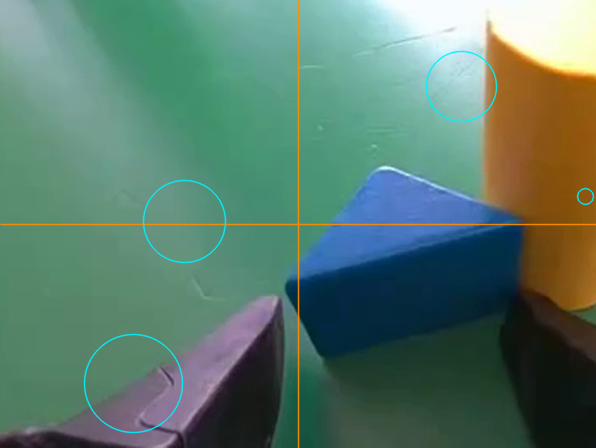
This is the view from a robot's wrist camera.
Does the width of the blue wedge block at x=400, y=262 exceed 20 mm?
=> yes
